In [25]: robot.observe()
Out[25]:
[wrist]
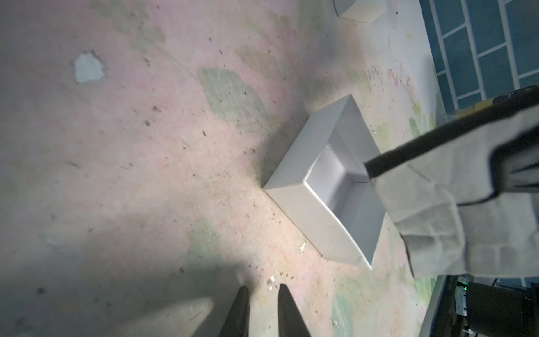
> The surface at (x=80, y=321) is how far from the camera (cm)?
6.4 centimetres.
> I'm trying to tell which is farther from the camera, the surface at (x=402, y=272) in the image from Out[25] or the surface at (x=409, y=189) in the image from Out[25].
The surface at (x=402, y=272) in the image from Out[25].
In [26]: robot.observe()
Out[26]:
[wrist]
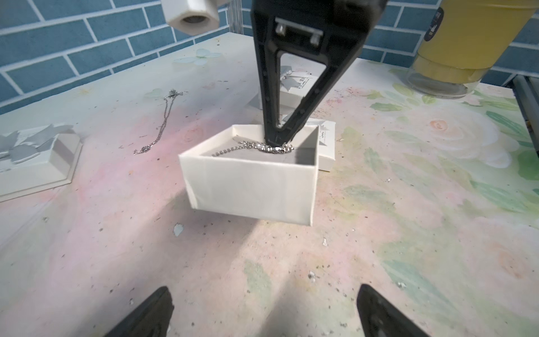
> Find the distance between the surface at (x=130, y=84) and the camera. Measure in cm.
37.2 centimetres.
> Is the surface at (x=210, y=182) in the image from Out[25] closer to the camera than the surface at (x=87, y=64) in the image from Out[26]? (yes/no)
Yes.
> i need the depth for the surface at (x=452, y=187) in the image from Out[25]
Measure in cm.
7.1 centimetres.
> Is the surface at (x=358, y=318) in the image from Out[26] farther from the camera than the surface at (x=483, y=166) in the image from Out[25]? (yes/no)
Yes.
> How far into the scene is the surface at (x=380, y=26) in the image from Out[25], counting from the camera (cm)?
23.9 centimetres.
